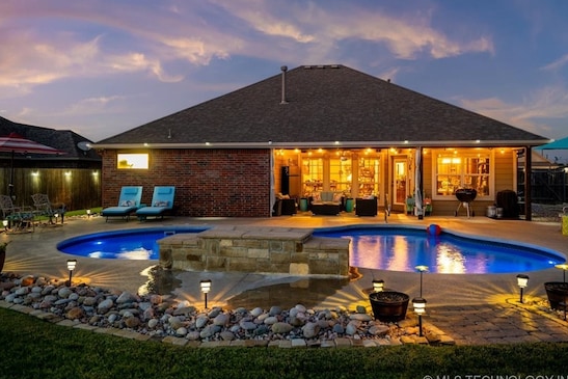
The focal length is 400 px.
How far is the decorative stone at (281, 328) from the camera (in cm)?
415.2
